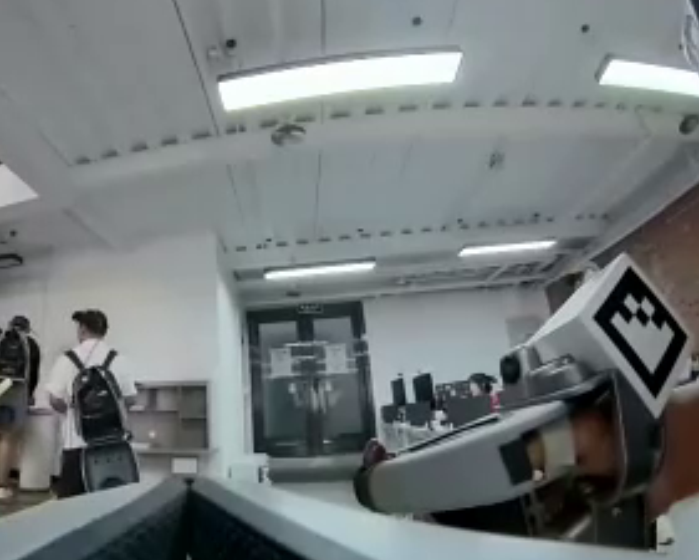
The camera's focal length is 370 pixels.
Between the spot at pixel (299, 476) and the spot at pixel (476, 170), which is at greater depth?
The spot at pixel (299, 476)
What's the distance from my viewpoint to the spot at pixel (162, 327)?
About 11.1 ft
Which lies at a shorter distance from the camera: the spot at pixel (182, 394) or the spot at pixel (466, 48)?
The spot at pixel (466, 48)
